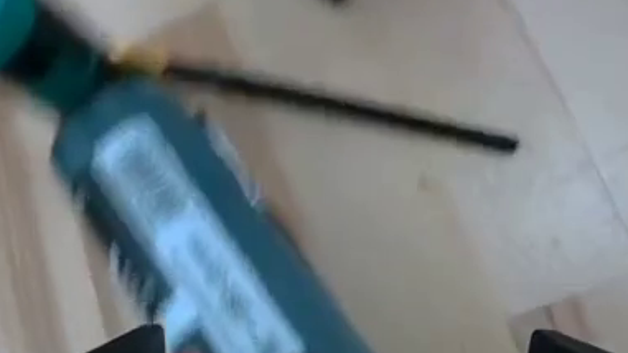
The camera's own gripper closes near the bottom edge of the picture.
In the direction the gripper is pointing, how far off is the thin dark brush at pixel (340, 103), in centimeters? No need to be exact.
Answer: 10
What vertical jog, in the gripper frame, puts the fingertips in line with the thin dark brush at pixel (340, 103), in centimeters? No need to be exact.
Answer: up 4
